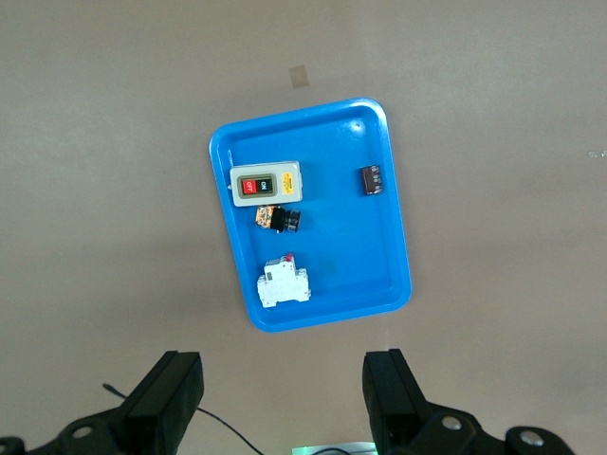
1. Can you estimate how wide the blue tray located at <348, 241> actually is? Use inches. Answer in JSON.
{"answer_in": 10.3}
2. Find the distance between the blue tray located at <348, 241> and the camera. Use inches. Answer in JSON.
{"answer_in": 23.4}
